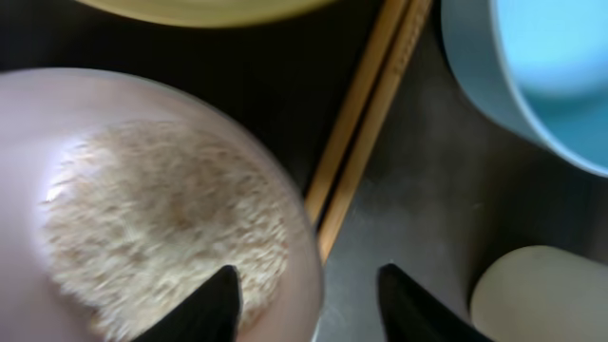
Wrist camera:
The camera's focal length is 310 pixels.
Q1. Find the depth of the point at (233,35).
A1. 11.4 centimetres

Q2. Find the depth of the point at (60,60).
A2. 10.9 centimetres

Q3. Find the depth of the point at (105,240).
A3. 11.7 centimetres

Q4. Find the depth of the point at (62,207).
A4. 11.3 centimetres

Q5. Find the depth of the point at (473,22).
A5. 8.9 centimetres

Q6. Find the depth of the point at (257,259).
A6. 12.6 centimetres

